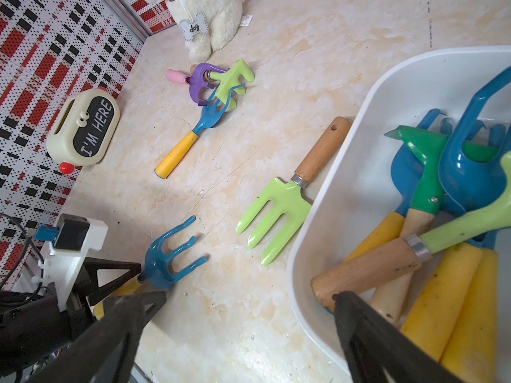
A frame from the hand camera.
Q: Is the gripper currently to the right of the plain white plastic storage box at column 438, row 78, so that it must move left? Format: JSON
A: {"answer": false}
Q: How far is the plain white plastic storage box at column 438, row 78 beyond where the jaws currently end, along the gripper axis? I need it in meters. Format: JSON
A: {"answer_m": 0.152}
